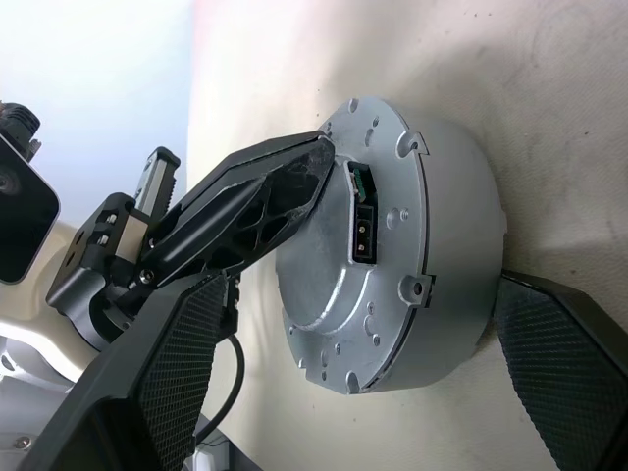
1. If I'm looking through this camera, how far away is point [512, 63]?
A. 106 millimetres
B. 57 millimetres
A
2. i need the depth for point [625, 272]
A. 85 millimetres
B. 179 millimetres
A
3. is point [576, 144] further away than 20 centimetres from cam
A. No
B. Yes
A
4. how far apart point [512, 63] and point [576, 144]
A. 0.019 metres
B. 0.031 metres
B
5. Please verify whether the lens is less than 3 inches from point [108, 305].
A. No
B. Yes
A
